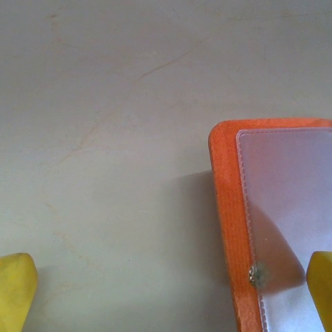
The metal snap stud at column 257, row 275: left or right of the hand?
Right
